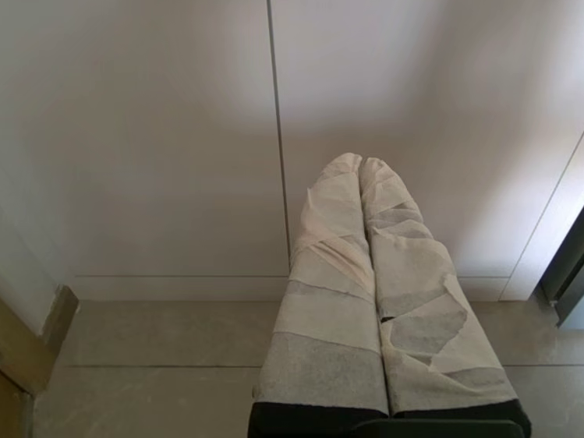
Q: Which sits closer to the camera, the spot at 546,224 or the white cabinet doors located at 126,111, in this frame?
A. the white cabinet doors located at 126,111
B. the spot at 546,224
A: A
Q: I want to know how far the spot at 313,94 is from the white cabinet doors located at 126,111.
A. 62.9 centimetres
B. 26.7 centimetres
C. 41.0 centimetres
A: B
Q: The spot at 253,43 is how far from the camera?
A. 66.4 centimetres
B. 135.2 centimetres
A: A
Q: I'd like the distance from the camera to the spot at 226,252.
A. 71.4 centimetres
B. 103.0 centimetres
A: B
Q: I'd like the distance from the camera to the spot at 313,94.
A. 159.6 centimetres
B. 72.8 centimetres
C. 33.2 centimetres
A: B
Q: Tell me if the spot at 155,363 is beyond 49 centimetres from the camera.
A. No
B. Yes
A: B
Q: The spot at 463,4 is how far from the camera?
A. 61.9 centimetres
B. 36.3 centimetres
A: A
